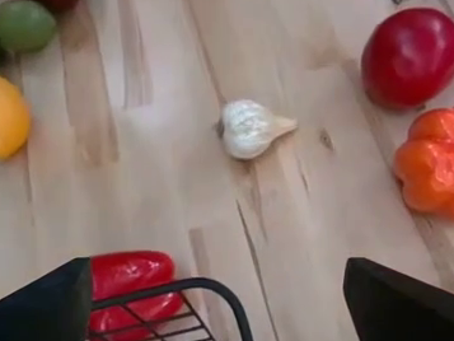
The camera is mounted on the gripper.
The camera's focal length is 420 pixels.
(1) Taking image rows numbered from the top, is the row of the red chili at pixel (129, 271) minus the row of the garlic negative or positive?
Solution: positive
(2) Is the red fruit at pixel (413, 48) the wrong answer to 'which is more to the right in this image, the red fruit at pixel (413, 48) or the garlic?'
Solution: no
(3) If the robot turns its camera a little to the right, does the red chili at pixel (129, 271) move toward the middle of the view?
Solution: no
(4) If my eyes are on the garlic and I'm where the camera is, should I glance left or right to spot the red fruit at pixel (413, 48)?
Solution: right
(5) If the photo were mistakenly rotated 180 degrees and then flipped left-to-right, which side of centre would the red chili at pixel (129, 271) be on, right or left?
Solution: left
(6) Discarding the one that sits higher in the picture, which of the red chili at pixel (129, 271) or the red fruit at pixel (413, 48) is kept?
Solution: the red chili
